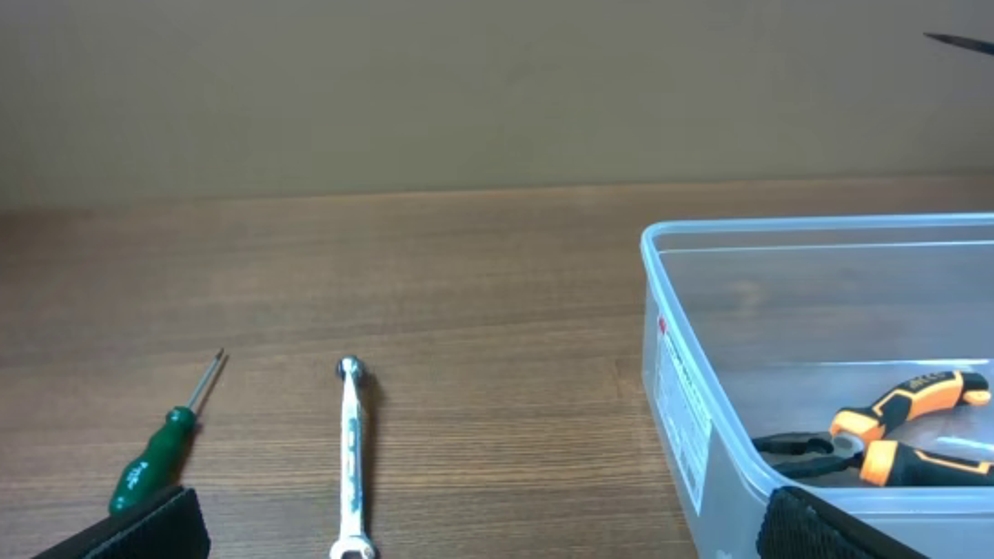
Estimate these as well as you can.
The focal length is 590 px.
Operator: Looking from the gripper camera, is the pliers at (843, 448) or the wrench at (354, 541) the one closer to the fingertips?
Robot: wrench
Operator: I need the green-handled screwdriver at (148, 474) at the wrench at (354, 541). Do I move it left or right in the picture?
Robot: right
